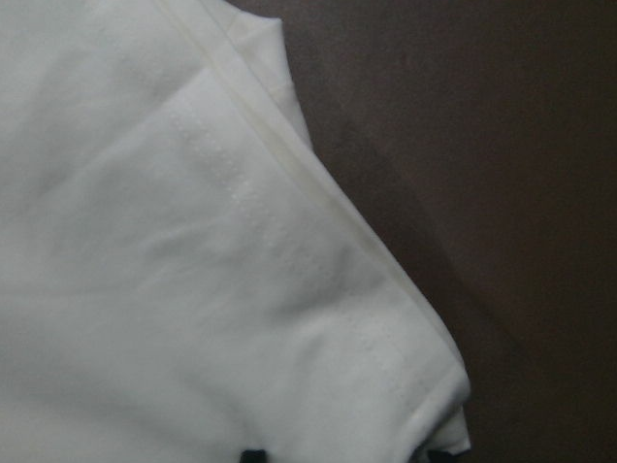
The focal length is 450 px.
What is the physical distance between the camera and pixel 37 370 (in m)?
0.144

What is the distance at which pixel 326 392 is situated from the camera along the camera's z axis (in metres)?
0.142

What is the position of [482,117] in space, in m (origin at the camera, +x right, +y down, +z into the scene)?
(0.059, -0.039, 0.153)

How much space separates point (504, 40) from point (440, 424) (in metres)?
0.130

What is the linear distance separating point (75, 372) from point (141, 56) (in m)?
0.106

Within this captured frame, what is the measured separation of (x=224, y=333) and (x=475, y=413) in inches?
3.37

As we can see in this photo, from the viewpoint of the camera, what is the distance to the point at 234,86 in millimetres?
150

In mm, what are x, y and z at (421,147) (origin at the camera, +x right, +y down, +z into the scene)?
(38, -29, 152)

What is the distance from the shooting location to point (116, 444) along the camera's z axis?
0.143m

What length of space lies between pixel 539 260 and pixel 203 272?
0.112 m

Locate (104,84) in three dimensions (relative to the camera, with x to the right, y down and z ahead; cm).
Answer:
(-6.9, -4.9, 15.1)

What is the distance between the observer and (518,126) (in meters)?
0.153

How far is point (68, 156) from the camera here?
150mm

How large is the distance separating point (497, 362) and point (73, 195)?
0.493ft

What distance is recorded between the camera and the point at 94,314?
0.482ft

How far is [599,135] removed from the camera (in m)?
0.153

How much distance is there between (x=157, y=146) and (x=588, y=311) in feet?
0.502

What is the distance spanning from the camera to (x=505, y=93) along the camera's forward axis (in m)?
0.154
